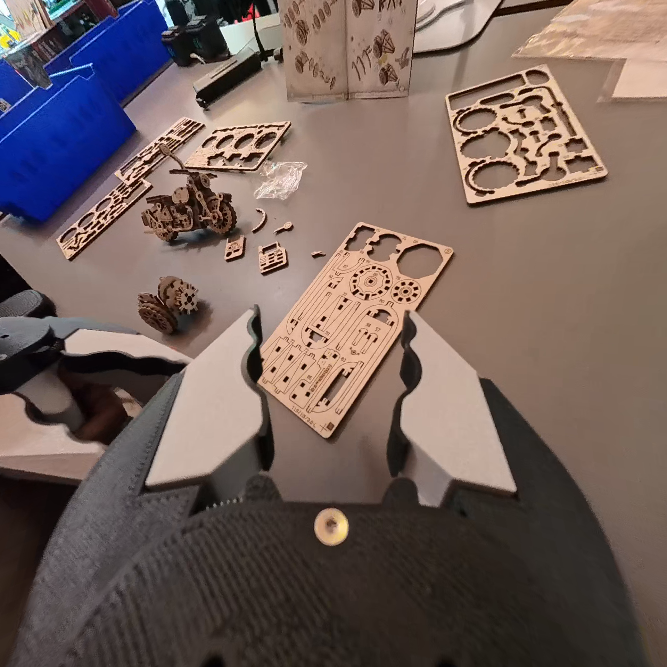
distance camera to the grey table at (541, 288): 18.0 centimeters
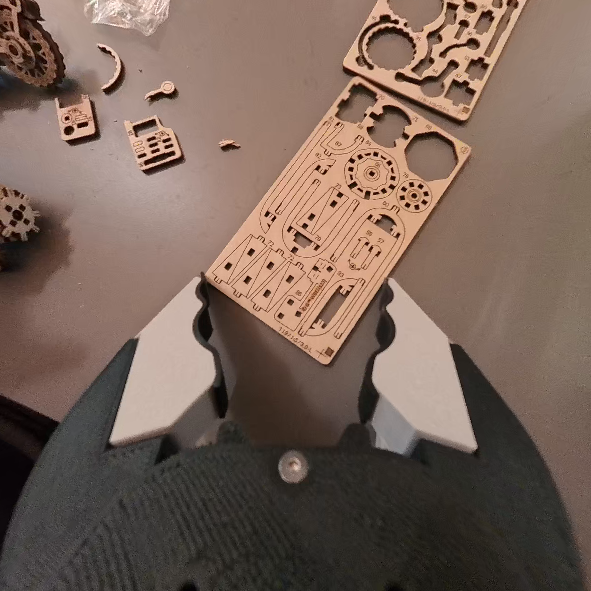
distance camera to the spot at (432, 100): 16.2 centimeters
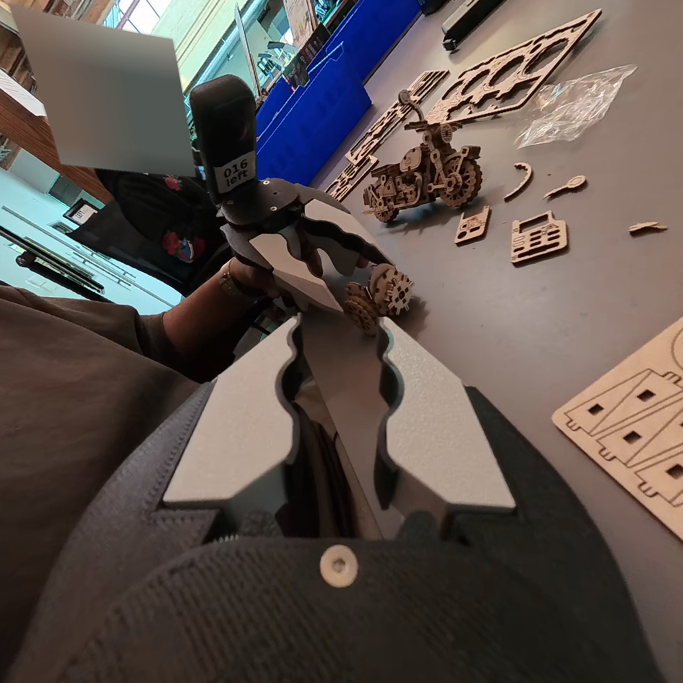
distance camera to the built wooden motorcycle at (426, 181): 26.7 centimeters
